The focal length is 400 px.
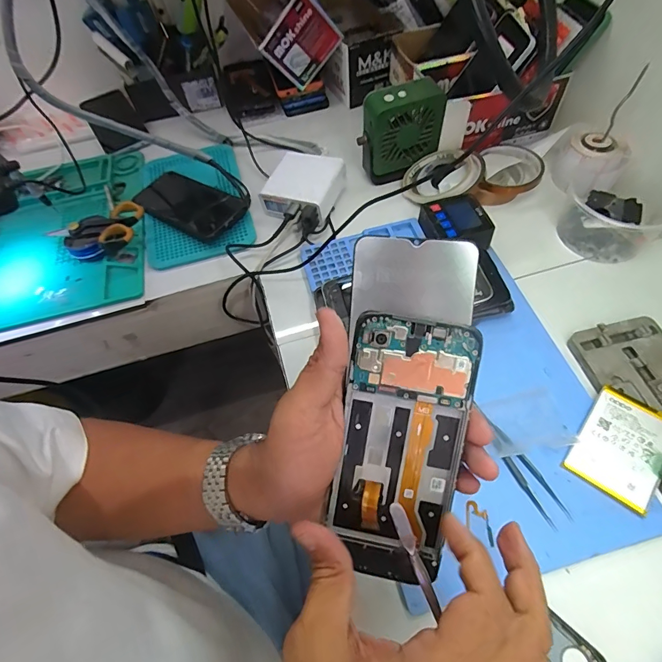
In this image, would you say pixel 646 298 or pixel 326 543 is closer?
pixel 326 543

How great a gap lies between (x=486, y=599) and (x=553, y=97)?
0.598m

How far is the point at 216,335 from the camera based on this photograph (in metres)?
0.572

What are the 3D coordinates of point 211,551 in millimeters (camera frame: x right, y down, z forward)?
(-139, 256, 467)

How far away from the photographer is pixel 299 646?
18.9 centimetres

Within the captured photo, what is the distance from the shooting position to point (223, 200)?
22.99 inches

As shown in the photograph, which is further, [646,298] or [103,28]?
[103,28]

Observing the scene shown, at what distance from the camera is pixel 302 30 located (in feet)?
1.866

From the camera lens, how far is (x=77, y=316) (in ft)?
1.557

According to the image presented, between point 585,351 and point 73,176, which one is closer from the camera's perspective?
point 585,351

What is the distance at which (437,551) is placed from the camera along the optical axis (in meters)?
0.245

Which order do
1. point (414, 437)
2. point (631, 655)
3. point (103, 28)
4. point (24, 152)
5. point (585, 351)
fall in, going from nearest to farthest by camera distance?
1. point (414, 437)
2. point (631, 655)
3. point (585, 351)
4. point (103, 28)
5. point (24, 152)

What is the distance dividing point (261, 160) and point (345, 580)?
0.590 meters

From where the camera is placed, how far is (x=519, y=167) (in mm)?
526

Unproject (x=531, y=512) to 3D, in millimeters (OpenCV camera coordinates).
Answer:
(161, 146, 323)

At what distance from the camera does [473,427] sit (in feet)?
0.756

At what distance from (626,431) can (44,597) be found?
1.400 ft

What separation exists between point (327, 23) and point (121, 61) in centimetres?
30.7

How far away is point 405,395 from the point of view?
0.235 meters

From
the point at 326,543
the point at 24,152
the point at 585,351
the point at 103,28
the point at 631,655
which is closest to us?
the point at 326,543

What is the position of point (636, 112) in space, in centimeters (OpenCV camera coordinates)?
(35.9, -25.8, 47.4)

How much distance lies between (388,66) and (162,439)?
640 mm

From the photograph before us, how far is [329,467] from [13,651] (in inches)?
6.30
